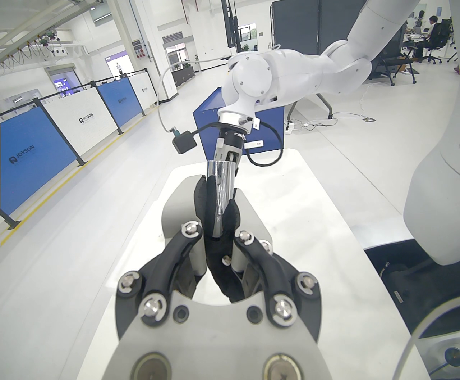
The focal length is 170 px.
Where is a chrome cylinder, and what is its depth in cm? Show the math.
Pixel: (221, 172)
Opposite edges: (216, 237), (221, 161)
Apparent span = sqrt((221 - 216)^2 + (237 - 161)^2) = 76 px
Physical span: about 5.0 cm
Depth = focal length * physical span / apparent span = 170 * 5.0 / 76 = 11.2 cm
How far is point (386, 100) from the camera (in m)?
2.447
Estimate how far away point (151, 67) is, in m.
5.088
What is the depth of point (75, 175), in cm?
274.7
